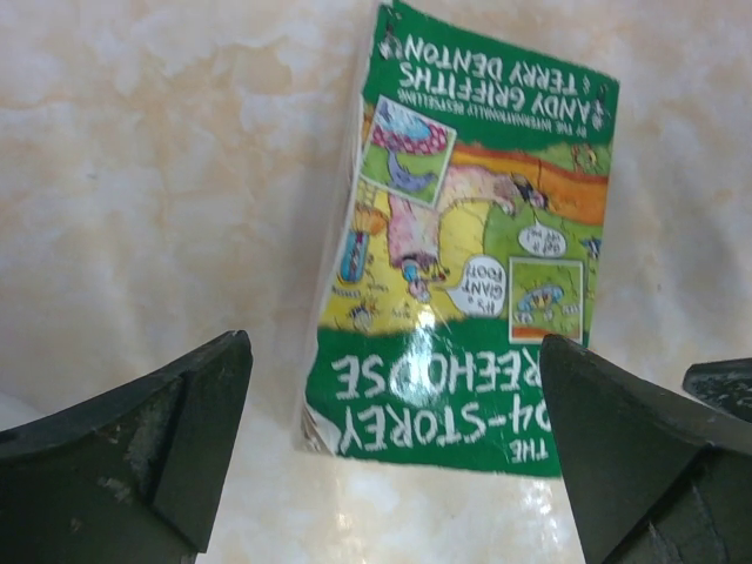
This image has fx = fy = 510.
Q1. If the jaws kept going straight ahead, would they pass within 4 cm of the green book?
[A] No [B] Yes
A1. A

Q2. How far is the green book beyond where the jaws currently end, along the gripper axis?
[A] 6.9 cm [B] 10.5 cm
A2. A

